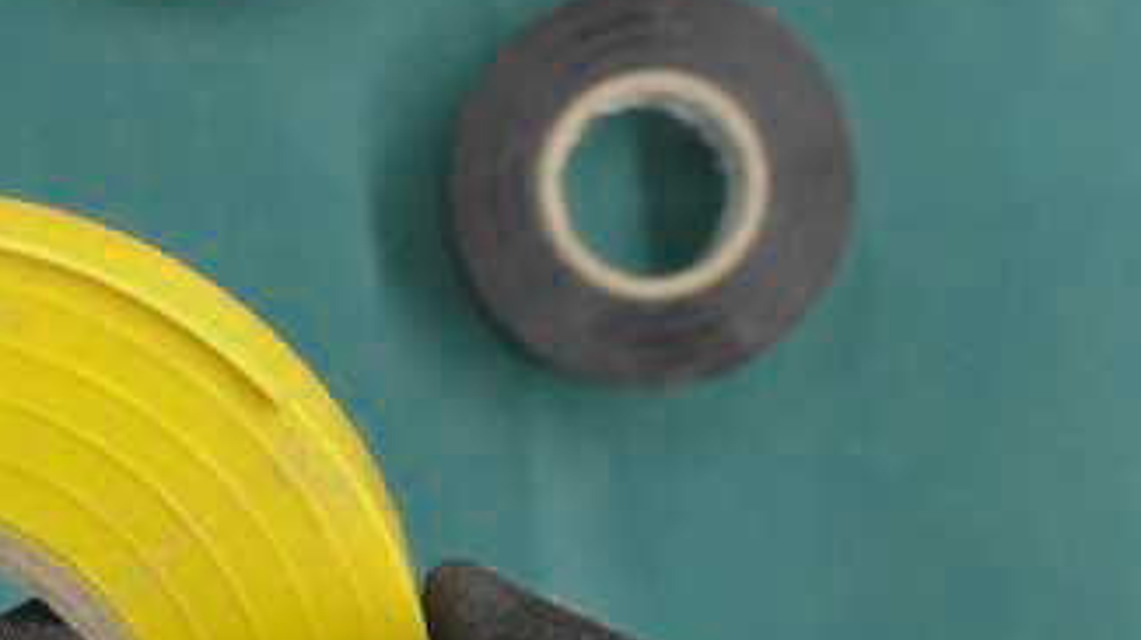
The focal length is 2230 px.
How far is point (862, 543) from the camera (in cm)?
39.1
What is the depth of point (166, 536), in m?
0.146
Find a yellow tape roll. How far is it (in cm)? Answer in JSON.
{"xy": [5, 372], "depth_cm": 14.3}
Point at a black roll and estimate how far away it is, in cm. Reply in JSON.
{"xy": [687, 50], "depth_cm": 36.8}
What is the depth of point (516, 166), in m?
0.370
